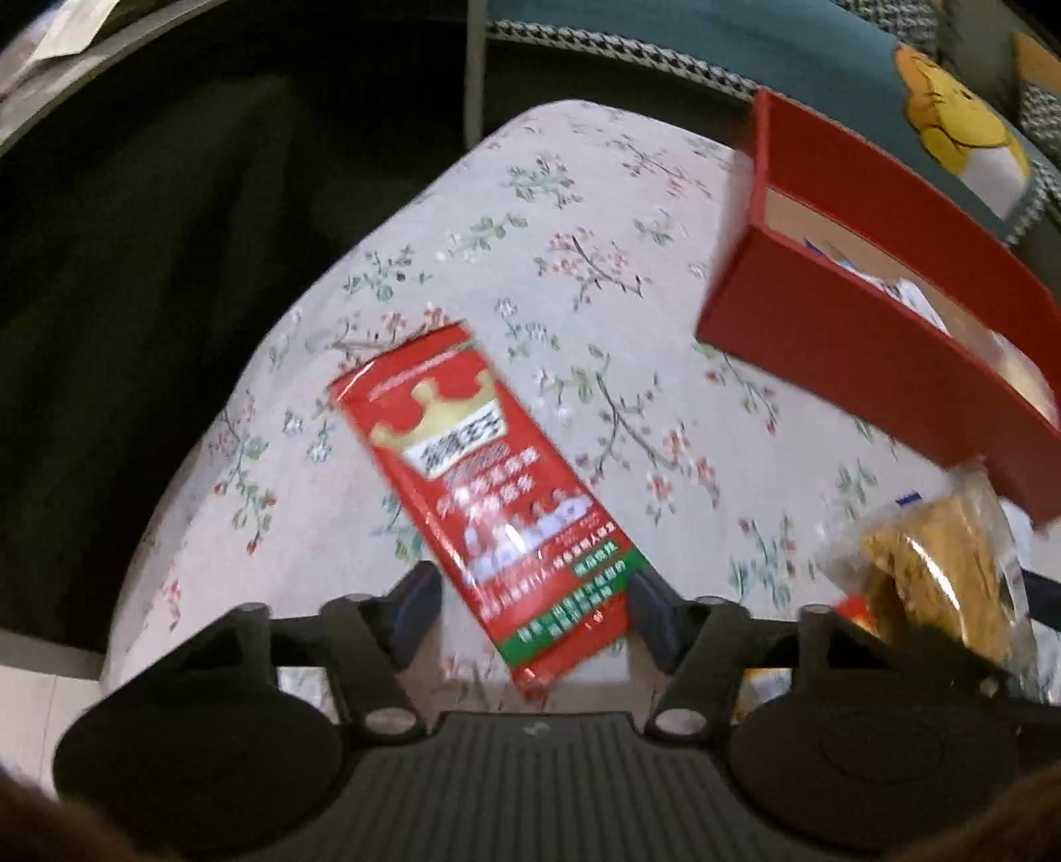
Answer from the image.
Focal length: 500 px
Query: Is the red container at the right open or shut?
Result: Open
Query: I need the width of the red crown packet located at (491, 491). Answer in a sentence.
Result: The red crown packet located at (491, 491) is roughly 5.5 centimetres across.
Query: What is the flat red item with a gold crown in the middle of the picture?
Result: Packet
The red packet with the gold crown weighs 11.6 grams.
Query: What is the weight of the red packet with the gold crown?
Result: 11.6 grams
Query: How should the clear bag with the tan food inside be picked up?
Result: Gently, without crushing it
